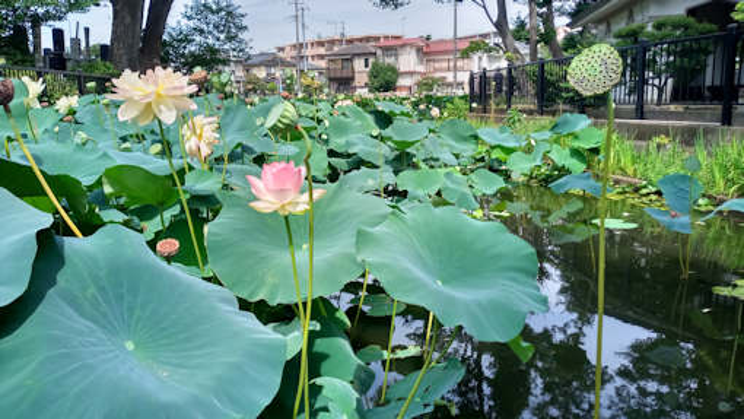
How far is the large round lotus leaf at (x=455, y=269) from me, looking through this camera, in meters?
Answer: 1.48 m.
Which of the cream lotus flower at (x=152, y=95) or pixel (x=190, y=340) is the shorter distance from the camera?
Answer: Pixel (x=190, y=340).
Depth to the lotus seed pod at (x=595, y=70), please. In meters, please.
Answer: 1.26 m.
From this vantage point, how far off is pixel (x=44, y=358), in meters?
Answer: 1.01 m.
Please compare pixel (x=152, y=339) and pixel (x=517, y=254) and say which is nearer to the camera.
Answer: Pixel (x=152, y=339).
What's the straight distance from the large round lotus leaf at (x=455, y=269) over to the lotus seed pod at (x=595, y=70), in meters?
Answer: 0.52 m.
